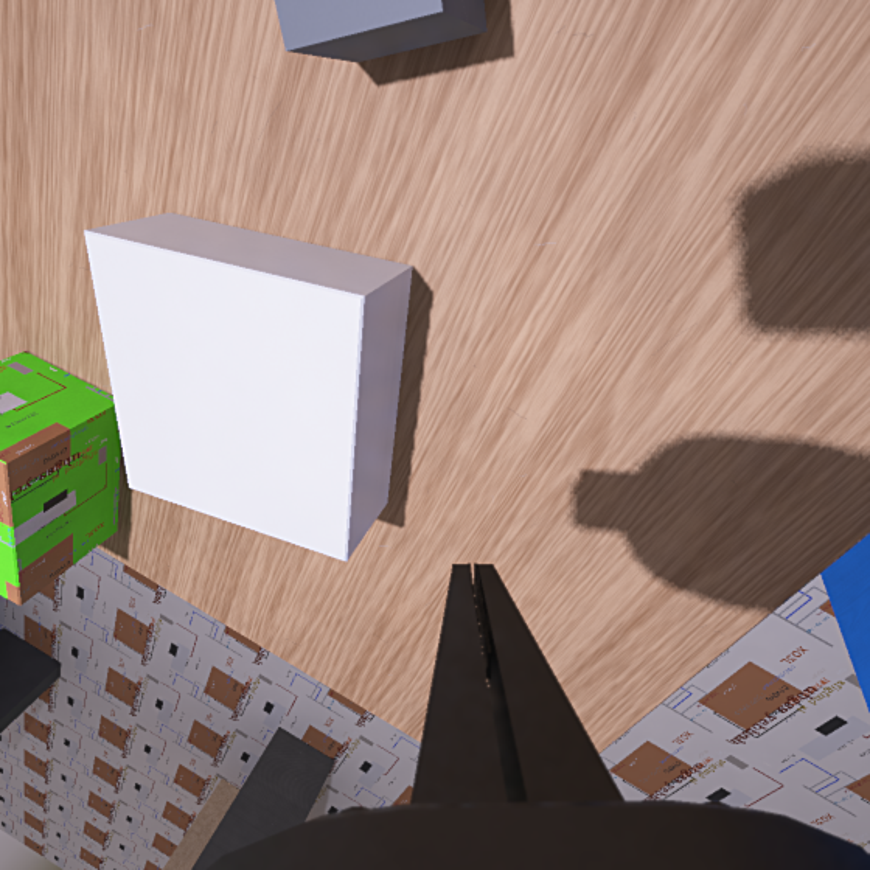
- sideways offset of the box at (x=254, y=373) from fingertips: 67 millimeters left.
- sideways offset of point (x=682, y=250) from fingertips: 66 millimeters right.
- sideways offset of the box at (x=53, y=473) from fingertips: 173 millimeters left.
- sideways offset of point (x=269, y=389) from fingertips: 62 millimeters left.
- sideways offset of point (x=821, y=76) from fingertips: 88 millimeters right.
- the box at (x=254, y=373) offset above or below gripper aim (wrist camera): 33 millimeters up.
